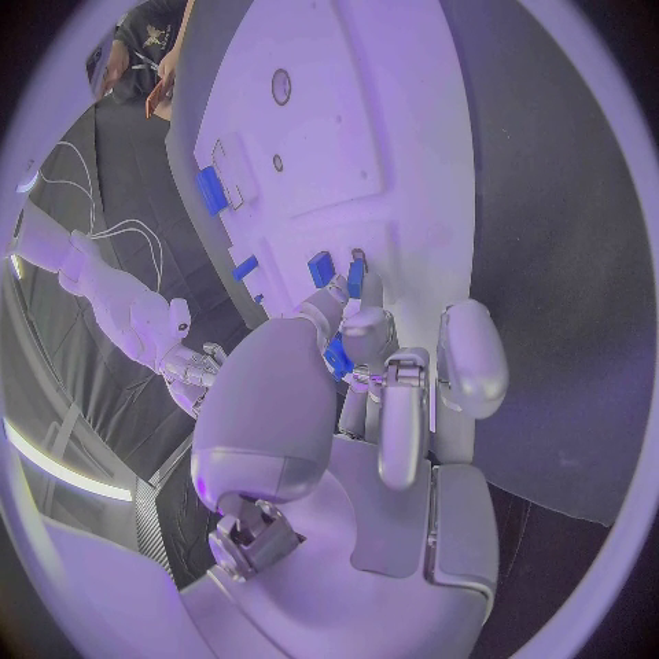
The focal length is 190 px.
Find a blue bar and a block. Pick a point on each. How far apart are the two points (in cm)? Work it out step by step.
Blue bar: pixel (246, 269), depth ~ 24.3 cm
Block: pixel (320, 269), depth ~ 15.0 cm
Difference in the image plane ~ 11.6 cm
Depth difference = 24.3 - 15.0 = 9.3 cm
Distance = sqrt(difference in the image plane**2 + depth difference**2) = sqrt(11.6**2 + 9.3**2) = 14.9 cm
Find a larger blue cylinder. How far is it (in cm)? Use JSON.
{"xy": [212, 190], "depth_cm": 20.7}
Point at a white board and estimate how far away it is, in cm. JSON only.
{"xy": [357, 166], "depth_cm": 9.3}
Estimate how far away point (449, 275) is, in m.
0.100
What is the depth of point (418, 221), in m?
0.096
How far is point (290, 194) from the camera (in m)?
0.141
